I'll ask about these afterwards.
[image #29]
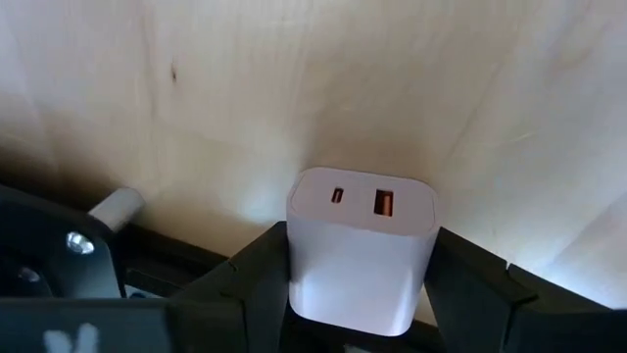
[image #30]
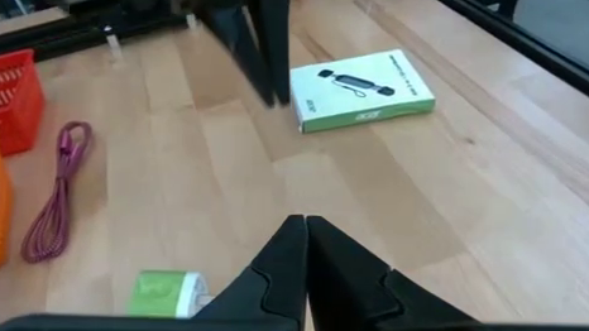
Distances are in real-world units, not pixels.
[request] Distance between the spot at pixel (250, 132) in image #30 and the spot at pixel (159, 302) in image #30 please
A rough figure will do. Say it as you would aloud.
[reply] Nineteen centimetres
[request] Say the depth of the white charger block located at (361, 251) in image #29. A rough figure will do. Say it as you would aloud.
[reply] Eight centimetres
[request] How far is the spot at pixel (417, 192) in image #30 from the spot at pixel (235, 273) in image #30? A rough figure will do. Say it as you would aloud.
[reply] Fifteen centimetres
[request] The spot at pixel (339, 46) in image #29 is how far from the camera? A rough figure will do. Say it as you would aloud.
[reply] Eight centimetres
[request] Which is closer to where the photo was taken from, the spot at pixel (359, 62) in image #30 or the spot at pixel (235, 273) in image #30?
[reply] The spot at pixel (235, 273) in image #30
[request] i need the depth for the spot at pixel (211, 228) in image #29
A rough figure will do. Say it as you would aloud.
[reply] Thirteen centimetres
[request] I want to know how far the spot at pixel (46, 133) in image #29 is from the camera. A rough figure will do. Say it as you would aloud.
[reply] Eleven centimetres
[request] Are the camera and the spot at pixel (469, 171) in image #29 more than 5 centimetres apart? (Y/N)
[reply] Y
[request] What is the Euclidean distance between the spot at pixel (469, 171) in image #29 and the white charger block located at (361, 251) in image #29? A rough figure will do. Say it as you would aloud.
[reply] Four centimetres
